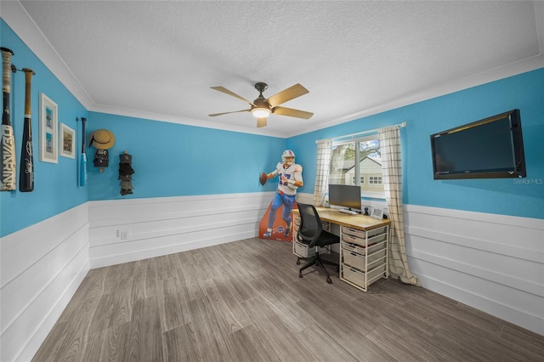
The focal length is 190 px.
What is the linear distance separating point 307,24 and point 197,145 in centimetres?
282

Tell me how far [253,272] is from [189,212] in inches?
64.6

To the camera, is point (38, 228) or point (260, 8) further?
point (38, 228)

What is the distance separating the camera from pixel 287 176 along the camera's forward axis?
3.94 m

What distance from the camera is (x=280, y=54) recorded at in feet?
5.31

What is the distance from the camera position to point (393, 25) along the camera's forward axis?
1314mm

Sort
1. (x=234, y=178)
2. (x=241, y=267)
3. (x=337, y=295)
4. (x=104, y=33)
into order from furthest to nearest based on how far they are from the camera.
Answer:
(x=234, y=178) → (x=241, y=267) → (x=337, y=295) → (x=104, y=33)

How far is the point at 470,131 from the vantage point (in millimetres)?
1798

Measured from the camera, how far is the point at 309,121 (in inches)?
143

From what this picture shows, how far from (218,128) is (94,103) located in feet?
5.89

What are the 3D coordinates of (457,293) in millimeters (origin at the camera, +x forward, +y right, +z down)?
(2078, 2003, 1215)

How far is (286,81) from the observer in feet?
6.74

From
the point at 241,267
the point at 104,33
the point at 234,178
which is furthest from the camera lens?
the point at 234,178

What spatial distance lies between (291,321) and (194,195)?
103 inches

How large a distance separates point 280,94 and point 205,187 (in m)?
2.45

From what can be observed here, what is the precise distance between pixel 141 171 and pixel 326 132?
330cm

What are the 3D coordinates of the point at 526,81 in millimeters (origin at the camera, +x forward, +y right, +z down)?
(1724, 2277, -893)

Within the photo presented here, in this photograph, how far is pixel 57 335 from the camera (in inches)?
62.7

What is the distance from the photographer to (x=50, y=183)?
5.56 feet

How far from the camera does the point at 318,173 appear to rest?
145 inches

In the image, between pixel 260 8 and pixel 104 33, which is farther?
pixel 104 33

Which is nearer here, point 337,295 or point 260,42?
point 260,42

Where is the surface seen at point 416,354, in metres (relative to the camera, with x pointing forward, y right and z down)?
(1.45, 1.09, 1.31)
